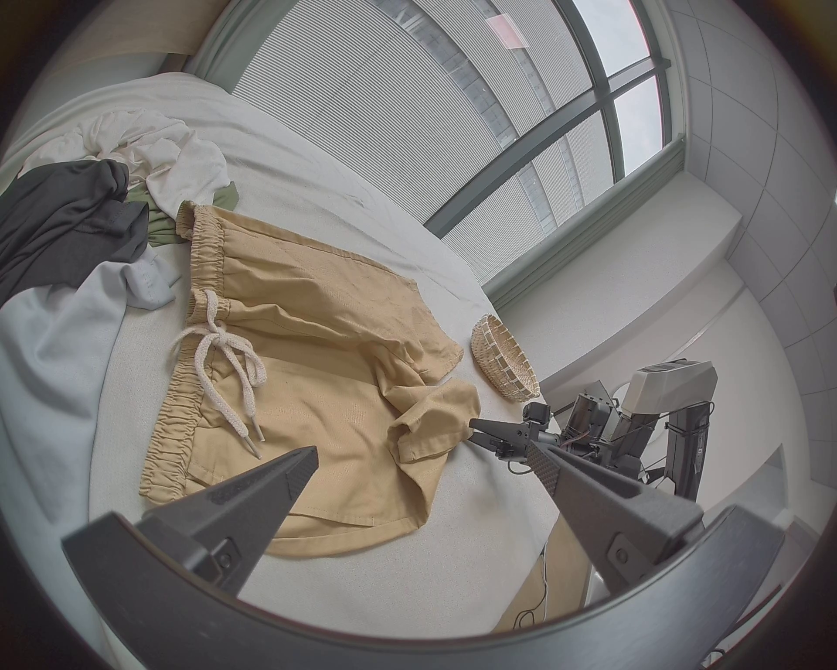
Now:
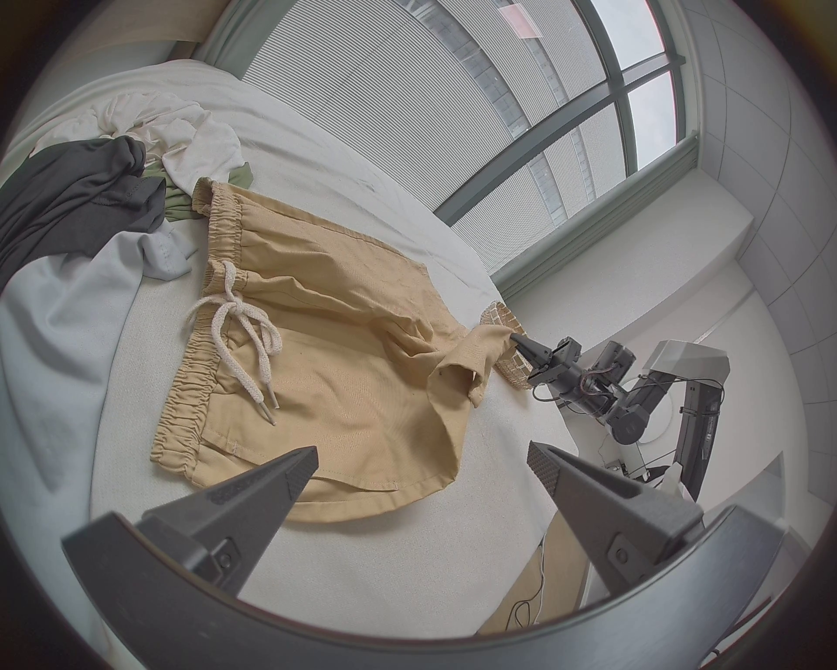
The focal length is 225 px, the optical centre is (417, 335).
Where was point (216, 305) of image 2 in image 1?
[199, 336]
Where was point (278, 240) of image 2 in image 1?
[261, 266]
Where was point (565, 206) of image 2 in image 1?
[554, 214]
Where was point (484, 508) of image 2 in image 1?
[479, 527]
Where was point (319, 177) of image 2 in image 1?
[307, 194]
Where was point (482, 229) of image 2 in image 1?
[473, 240]
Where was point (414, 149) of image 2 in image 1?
[404, 162]
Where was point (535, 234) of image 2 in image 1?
[526, 243]
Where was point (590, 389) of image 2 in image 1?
moved
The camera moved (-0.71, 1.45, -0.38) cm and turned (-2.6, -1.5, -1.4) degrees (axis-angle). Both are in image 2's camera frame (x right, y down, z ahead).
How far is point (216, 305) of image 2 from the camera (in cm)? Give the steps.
Same point in image 1: (199, 336)
Lens distortion: too large to triangulate
Depth by eye ~ 14.1 cm
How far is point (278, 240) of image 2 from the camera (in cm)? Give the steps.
Same point in image 1: (261, 266)
Lens distortion: too large to triangulate
Depth by eye ~ 17.8 cm
